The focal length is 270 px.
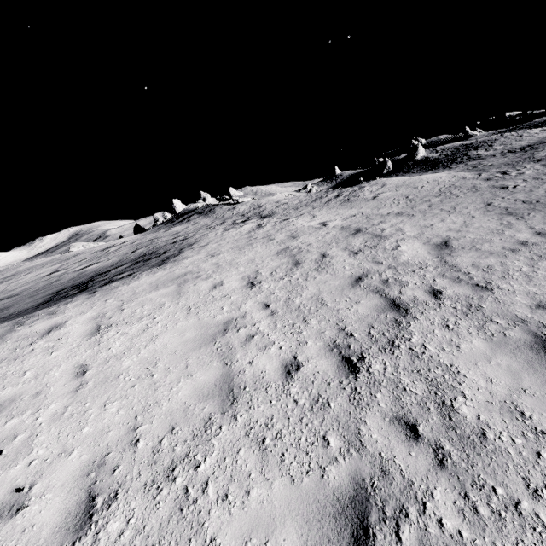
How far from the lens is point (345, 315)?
20.5ft

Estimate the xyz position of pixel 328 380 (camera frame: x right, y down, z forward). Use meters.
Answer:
(0.94, 1.82, 4.60)

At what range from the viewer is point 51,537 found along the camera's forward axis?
3.06 m

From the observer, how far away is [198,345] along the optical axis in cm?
580

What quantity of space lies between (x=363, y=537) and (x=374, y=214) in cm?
1564

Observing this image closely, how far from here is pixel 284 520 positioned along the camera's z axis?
2.94 m

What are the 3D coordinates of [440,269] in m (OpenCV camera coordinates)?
(4.77, -0.11, 7.77)

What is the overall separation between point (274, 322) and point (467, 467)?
4.07 meters

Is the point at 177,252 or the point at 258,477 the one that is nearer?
the point at 258,477

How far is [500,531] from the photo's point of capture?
2.62m

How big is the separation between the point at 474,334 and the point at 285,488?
4.26m

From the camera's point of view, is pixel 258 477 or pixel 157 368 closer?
pixel 258 477

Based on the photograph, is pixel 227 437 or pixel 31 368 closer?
pixel 227 437

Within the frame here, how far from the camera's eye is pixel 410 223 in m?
12.5

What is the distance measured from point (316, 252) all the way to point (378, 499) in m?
8.16

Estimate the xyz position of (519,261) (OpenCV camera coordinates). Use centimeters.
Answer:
(648, -30, 719)

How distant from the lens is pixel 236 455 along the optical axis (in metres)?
3.63

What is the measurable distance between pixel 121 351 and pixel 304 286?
4.83 m

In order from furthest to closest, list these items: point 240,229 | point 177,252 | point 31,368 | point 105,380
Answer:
point 240,229 → point 177,252 → point 31,368 → point 105,380

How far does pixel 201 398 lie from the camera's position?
4.53 metres

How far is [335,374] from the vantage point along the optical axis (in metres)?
4.70

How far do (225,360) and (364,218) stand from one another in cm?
1291

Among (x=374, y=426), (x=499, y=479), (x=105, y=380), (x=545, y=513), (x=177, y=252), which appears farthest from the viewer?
(x=177, y=252)
